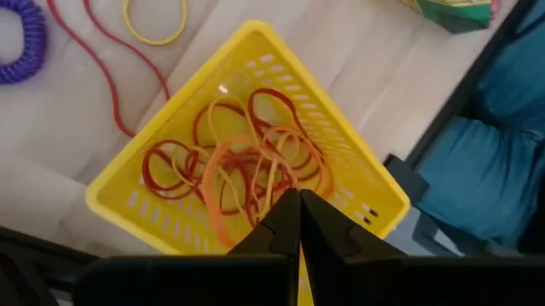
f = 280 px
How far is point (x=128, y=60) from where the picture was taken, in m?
About 0.156 meters.
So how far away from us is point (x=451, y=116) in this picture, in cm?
The depth is 24.6 centimeters.
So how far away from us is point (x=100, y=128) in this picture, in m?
Roughly 0.161 meters.
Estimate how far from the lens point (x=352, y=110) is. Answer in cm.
Roughly 21.2 centimeters.
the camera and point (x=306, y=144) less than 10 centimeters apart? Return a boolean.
false
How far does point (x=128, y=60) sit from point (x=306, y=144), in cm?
12.3 centimeters
